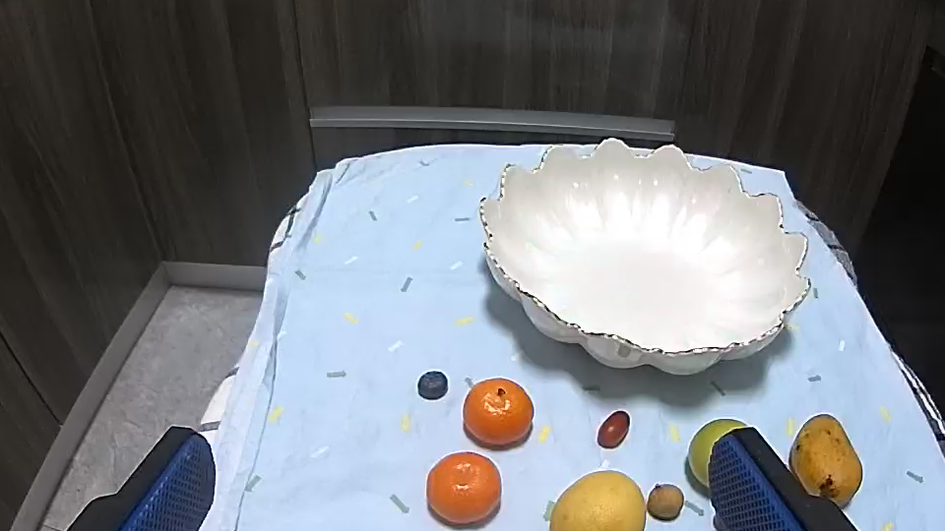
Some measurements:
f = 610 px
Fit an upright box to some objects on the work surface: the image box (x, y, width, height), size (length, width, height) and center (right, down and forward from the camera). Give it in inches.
1. orange tangerine: [426, 451, 75, 74]; [1.6, 1.4, 1.2]; [-0.2, 5.4, 13.6] in

